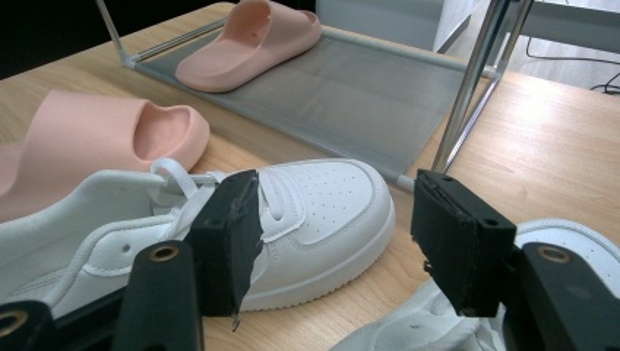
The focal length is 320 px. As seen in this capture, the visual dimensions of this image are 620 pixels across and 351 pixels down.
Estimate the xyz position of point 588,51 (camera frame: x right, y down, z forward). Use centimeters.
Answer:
(165.9, -73.1, 187.7)

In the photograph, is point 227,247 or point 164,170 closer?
point 227,247

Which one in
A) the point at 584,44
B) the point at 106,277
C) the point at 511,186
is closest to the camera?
the point at 106,277

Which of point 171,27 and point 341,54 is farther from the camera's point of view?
point 171,27

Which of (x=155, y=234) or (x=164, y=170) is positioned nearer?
(x=155, y=234)

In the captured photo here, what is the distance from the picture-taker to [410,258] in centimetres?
24.6

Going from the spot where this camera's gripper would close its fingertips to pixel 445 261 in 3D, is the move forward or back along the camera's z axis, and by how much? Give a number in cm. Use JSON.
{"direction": "back", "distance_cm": 2.7}

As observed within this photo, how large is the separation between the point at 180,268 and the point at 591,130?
1.469 feet

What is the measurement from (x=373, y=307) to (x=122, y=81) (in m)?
0.453

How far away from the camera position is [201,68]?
0.405 meters

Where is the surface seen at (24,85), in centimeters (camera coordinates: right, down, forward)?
(-41.0, -12.9, 45.4)

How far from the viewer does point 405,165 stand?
314 mm

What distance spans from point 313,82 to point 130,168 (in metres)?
0.254

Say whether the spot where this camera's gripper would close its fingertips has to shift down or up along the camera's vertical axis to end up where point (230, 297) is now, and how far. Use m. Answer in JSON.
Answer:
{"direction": "down", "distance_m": 0.022}

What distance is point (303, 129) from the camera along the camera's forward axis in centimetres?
35.9

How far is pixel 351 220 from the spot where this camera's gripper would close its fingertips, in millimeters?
99

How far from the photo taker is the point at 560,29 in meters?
1.371

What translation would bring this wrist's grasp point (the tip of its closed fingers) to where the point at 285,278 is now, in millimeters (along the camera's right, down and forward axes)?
(-23, 58, 85)

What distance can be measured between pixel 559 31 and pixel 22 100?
6.011 ft

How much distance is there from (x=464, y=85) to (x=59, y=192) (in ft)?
1.066

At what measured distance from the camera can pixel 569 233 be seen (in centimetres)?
19.2

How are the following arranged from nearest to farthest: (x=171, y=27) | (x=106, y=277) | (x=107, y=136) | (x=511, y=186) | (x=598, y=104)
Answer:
(x=106, y=277) < (x=107, y=136) < (x=511, y=186) < (x=598, y=104) < (x=171, y=27)

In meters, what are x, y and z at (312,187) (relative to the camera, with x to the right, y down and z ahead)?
(0.002, 0.009, 0.215)

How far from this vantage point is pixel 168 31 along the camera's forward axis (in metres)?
0.578

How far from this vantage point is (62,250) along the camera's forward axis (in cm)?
20.7

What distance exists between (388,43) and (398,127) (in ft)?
0.702

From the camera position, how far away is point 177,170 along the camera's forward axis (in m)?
0.181
